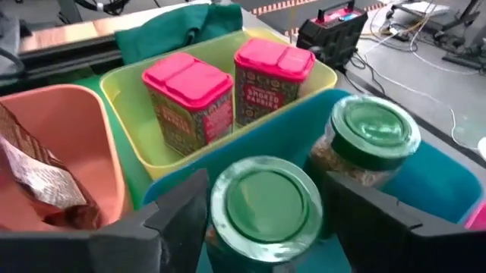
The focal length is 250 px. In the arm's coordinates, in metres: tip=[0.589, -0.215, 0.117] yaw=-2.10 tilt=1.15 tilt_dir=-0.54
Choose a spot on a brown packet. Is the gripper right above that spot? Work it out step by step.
Brown packet: pixel (63, 204)
Going straight down, the gripper lands at: (270, 179)
Offset right in the picture: about -0.125 m
Offset up in the picture: about 0.015 m (measured parallel to the ground, though from here the point appears below the landing spot)
Picture right, in the arm's axes = (cos(yaw), sin(yaw)) = (cos(-2.10), sin(-2.10)) = (-0.505, -0.863)
Picture up, in the arm's axes = (-sin(yaw), cos(yaw)) = (0.863, -0.505)
Move = offset right * picture right + offset up * picture up = -0.125 * (-0.505, -0.863) + 0.015 * (0.863, -0.505) = (0.076, 0.100) m
Target = tip + move = (0.589, -0.215) + (0.076, 0.100) = (0.665, -0.115) m
Distance to move = sqrt(0.076^2 + 0.100^2) = 0.126 m
Lined up (within 0.02 m)? 0.126 >= 0.02, so no
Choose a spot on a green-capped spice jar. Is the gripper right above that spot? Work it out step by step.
Green-capped spice jar: pixel (263, 230)
Going straight down, the gripper lands at: (270, 179)
Offset right in the picture: about -0.005 m
Offset up in the picture: about -0.026 m
Picture right, in the arm's axes = (cos(yaw), sin(yaw)) = (cos(-2.10), sin(-2.10)) = (-0.505, -0.863)
Picture up, in the arm's axes = (-sin(yaw), cos(yaw)) = (0.863, -0.505)
Move = offset right * picture right + offset up * picture up = -0.005 * (-0.505, -0.863) + (-0.026) * (0.863, -0.505) = (-0.020, 0.017) m
Target = tip + move = (0.589, -0.215) + (-0.020, 0.017) = (0.569, -0.198) m
Distance to move = sqrt((-0.020)^2 + 0.017^2) = 0.026 m
Lined up (within 0.02 m)? 0.026 >= 0.02, so no
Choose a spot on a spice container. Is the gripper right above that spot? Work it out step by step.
Spice container: pixel (190, 86)
Going straight down, the gripper lands at: (270, 179)
Offset right in the picture: about -0.054 m
Offset up in the picture: about 0.100 m
Picture right, in the arm's axes = (cos(yaw), sin(yaw)) = (cos(-2.10), sin(-2.10)) = (-0.505, -0.863)
Picture up, in the arm's axes = (-sin(yaw), cos(yaw)) = (0.863, -0.505)
Move = offset right * picture right + offset up * picture up = -0.054 * (-0.505, -0.863) + 0.100 * (0.863, -0.505) = (0.114, -0.004) m
Target = tip + move = (0.589, -0.215) + (0.114, -0.004) = (0.703, -0.219) m
Distance to move = sqrt(0.114^2 + (-0.004)^2) = 0.114 m
Lined up (within 0.02 m)? 0.114 >= 0.02, so no
